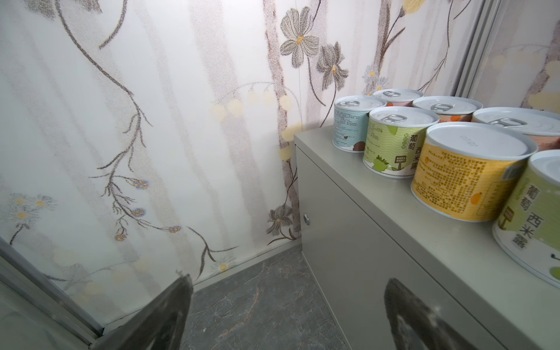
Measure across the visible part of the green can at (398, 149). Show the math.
Real size: about 9.1 cm
Edge pixels: (395, 178), (405, 106)
Apparent size = sqrt((405 - 395)^2 + (178 - 106)^2) = 73 px
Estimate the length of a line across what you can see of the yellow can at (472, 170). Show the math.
Real size: about 9.6 cm
Edge pixels: (459, 219), (486, 124)
Apparent size = sqrt((486 - 459)^2 + (219 - 124)^2) = 99 px
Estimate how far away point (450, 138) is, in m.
0.179
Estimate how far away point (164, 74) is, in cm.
33.9
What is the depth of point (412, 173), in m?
0.236
